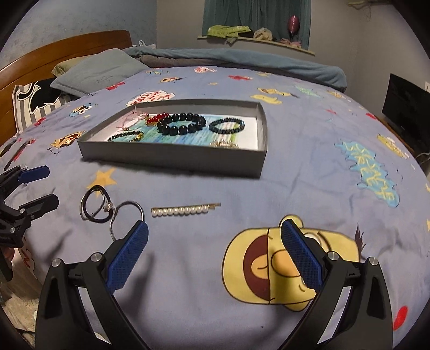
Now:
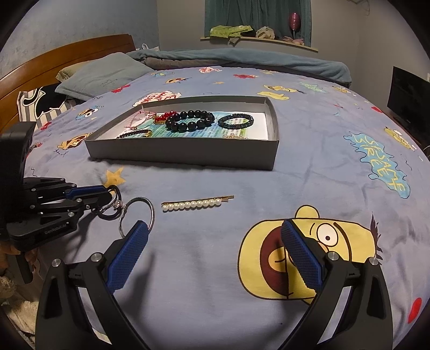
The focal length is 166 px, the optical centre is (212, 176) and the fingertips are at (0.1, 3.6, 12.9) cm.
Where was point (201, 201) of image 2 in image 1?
[189, 208]
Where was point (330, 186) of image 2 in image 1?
[317, 195]
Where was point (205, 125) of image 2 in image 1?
[196, 129]
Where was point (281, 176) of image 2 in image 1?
[268, 184]
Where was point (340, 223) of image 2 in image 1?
[324, 232]
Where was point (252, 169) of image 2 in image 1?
[239, 177]
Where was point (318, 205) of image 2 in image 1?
[303, 215]
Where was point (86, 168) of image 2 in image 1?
[78, 168]
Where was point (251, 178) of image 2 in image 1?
[239, 186]
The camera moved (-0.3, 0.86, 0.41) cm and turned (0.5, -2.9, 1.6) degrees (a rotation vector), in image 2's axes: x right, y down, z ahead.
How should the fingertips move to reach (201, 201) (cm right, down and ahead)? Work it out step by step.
Match in image 1: (189, 208)
Lens distortion: small
Without the rotation = (189, 208) rotated by (-0.5, 2.9, -1.6) degrees = (198, 210)
Shift in y = 210 - 201 = 9 px, too small to triangulate
Depth: about 15.0 cm
Right of the camera = (x - centre x) * depth / focal length = (201 - 212) * 15.0 / 166 = -1.0 cm
Down from the camera = (y - centre y) * depth / focal length = (201 - 176) * 15.0 / 166 = 2.3 cm
Offset = (right, down, depth) - fingertips = (-1.0, 2.3, 15.0) - (0.1, 3.6, 12.9) = (-1.1, -1.3, 2.1) cm
Between the fingers? no
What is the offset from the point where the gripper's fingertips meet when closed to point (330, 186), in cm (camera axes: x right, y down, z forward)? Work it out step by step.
Match in image 1: (317, 195)
Lens distortion: too large to triangulate
Depth: about 14.3 cm
Right of the camera: about 12.6 cm
Down from the camera: about 1.0 cm
Offset = (right, down, depth) - fingertips = (12.6, 1.0, 14.3) - (0.1, 3.6, 12.9) = (12.5, -2.6, 1.4) cm
Between the fingers? no
